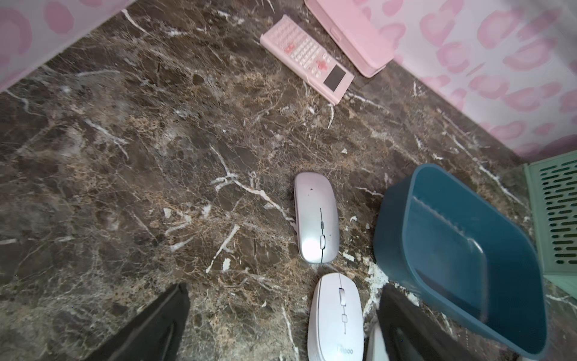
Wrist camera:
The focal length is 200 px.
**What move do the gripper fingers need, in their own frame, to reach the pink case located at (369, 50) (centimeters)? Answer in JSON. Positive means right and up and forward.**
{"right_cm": 16.9, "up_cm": 12.0, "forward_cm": 38.7}

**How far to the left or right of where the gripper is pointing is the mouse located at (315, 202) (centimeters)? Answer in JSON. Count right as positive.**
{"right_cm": 4.3}

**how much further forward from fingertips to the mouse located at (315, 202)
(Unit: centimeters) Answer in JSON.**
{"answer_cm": 15.2}

